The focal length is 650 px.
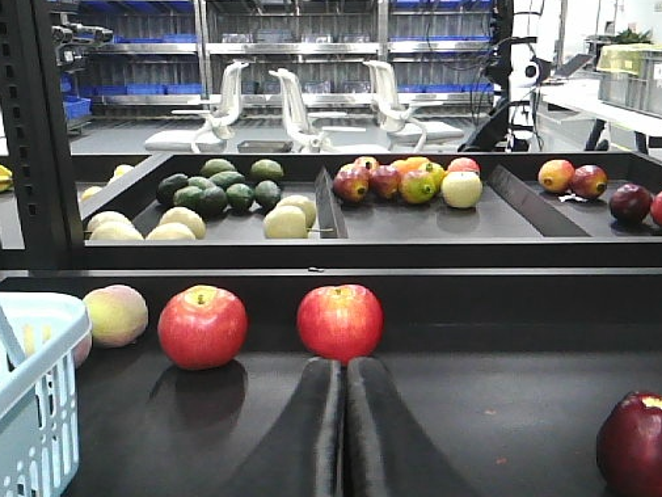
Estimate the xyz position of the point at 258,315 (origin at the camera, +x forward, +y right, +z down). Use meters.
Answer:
(0.848, -0.094, 0.088)

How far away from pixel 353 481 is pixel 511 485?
498mm

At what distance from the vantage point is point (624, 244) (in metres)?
0.92

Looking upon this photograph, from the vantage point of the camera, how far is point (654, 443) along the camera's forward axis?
49.0 cm

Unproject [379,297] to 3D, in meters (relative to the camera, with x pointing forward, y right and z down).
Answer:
(0.839, 0.063, 0.063)

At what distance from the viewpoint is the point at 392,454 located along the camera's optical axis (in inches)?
3.26

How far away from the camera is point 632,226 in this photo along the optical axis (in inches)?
49.00

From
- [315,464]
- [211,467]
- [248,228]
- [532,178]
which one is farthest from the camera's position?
[532,178]

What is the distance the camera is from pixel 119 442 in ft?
2.02

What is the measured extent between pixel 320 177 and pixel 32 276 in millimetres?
784

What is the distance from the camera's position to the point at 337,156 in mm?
1621

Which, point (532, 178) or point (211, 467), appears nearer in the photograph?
point (211, 467)

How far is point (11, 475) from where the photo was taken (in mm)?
453

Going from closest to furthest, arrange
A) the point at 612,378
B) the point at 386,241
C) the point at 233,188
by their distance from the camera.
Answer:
1. the point at 612,378
2. the point at 386,241
3. the point at 233,188

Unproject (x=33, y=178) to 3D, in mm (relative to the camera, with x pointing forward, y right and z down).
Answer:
(833, -375, -88)

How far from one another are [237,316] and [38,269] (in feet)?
1.05

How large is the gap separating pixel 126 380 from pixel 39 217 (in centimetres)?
27.1

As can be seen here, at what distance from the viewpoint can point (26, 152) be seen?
82.2cm

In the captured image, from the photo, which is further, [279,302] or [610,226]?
[610,226]

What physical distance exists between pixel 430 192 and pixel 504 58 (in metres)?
1.15

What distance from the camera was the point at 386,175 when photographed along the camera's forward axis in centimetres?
142.5

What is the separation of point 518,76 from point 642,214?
1.15 m

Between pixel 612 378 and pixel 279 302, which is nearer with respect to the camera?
pixel 612 378
